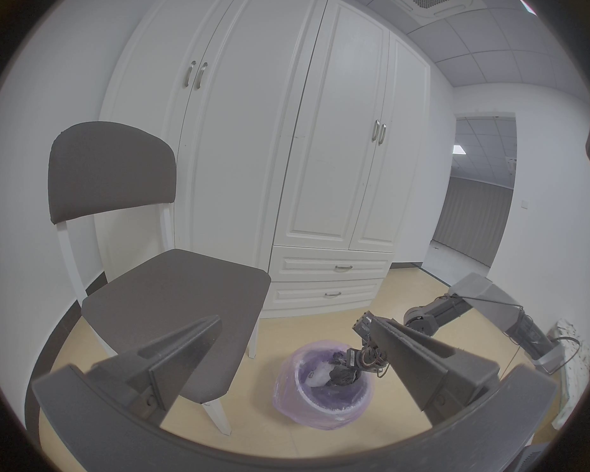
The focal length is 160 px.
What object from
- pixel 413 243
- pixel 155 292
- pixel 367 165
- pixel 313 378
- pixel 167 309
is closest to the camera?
pixel 167 309

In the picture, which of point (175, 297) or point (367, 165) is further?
point (367, 165)

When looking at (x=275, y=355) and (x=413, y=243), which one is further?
(x=413, y=243)

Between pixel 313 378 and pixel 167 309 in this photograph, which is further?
pixel 313 378

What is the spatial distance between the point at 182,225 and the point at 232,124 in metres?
0.413

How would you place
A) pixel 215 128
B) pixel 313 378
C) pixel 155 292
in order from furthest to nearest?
pixel 215 128 > pixel 313 378 > pixel 155 292

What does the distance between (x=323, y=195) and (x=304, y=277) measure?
1.330 feet

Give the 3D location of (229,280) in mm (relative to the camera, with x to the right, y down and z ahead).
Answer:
(-172, 118, 407)

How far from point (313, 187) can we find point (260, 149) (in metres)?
0.257

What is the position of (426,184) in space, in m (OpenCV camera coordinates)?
(1.599, -0.626, 1.628)

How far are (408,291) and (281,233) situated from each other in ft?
4.964

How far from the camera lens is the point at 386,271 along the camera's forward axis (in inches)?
39.24

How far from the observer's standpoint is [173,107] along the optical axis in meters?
0.391

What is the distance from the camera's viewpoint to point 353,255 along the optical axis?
2.790ft

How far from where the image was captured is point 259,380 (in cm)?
50.5

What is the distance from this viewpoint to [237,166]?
1.784 feet

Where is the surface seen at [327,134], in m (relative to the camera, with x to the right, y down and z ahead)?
(0.133, -0.413, 0.597)

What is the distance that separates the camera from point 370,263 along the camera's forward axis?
3.005 feet

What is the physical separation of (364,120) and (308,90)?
28.6 centimetres

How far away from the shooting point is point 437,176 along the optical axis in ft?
5.308

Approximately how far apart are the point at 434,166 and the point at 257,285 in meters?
2.380

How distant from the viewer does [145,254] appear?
0.517 metres

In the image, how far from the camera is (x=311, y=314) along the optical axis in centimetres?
93.6
